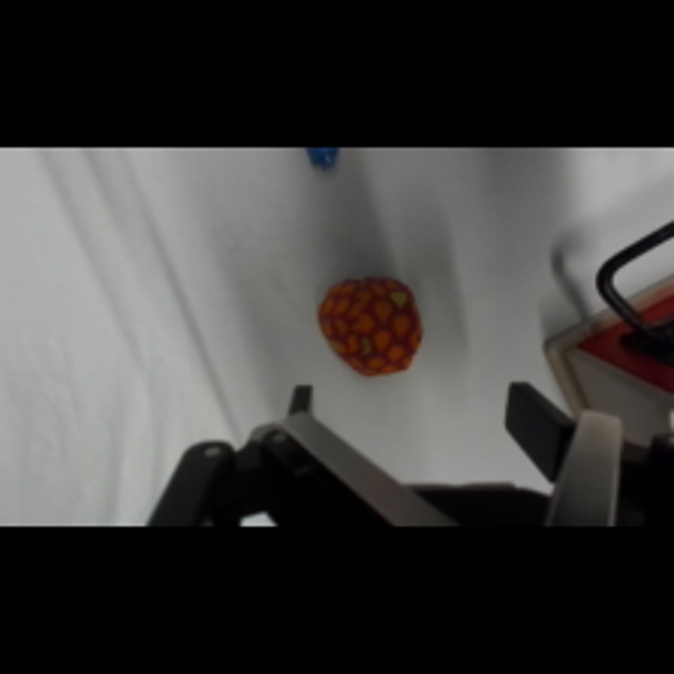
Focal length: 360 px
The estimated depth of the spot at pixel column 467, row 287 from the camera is 261 millimetres.
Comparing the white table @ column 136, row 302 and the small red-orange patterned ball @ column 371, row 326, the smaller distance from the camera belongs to the small red-orange patterned ball.
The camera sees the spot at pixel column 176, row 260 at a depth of 251 millimetres.
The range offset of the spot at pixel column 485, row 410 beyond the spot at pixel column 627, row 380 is 73 millimetres.
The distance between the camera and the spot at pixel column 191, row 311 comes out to 261 millimetres.
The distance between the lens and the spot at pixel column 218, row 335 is 267 millimetres.
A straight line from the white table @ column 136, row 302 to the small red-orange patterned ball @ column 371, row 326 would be 170 millimetres long.
